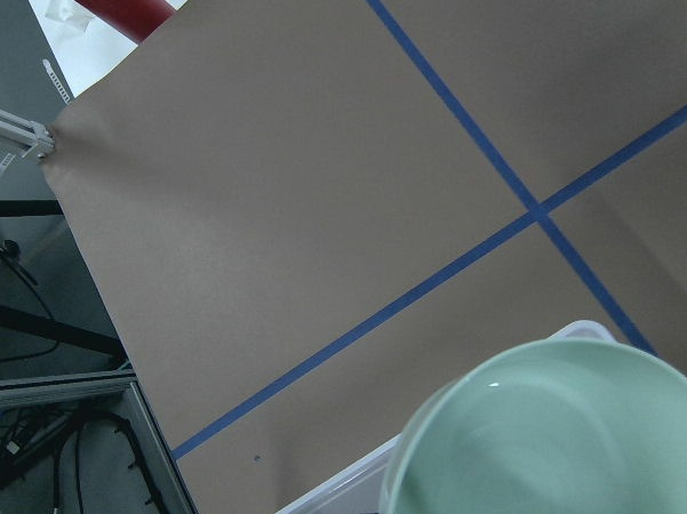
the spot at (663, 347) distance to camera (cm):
37.4
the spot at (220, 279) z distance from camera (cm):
50.8
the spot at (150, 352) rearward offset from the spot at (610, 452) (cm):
31.5
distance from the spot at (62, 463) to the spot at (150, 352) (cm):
115.1
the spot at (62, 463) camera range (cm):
142.0
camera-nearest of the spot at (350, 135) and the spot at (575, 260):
spot at (575, 260)
